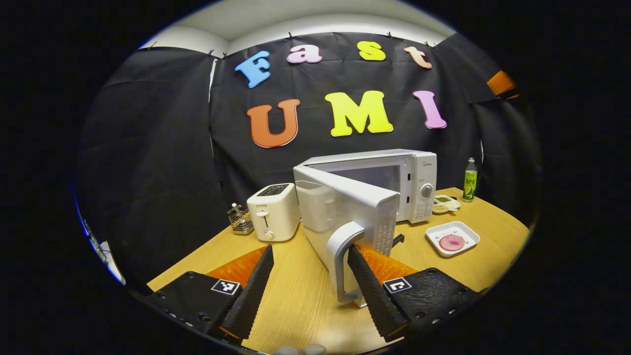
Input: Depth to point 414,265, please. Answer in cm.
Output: That's 24.9 centimetres.
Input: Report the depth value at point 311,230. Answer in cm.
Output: I'd say 34.1 centimetres.
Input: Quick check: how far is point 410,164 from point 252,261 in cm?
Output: About 43.9 centimetres.
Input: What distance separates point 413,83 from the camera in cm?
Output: Maybe 65.4 centimetres.
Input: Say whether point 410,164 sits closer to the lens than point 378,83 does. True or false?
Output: true
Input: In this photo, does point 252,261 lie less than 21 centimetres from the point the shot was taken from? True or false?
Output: true
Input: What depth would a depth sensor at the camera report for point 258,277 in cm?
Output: Roughly 8.4 centimetres.
